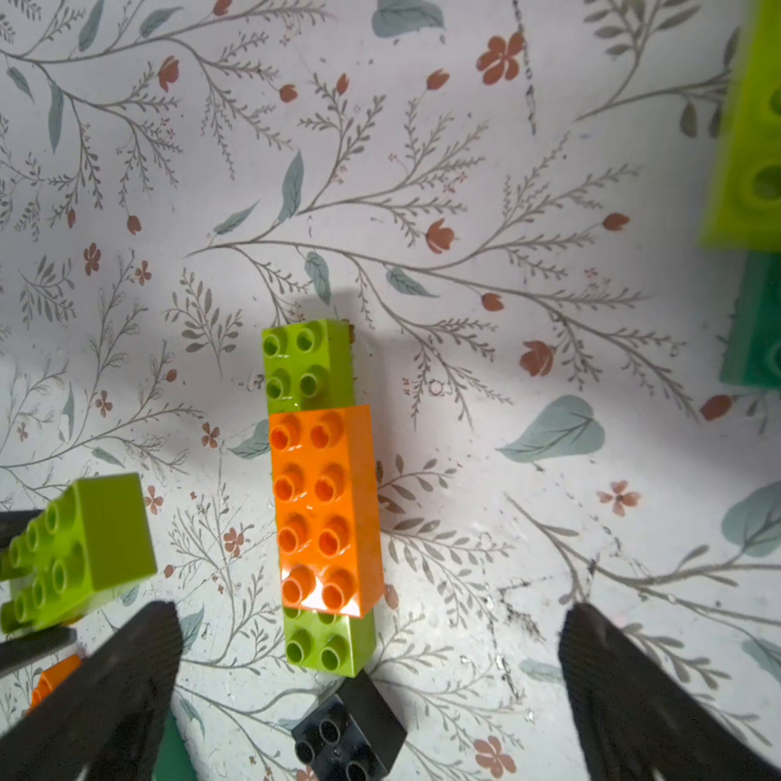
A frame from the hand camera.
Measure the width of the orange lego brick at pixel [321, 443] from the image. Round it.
4cm
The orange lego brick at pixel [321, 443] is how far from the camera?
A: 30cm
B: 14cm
B: 14cm
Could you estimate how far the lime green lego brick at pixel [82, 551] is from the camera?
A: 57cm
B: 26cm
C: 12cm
C: 12cm
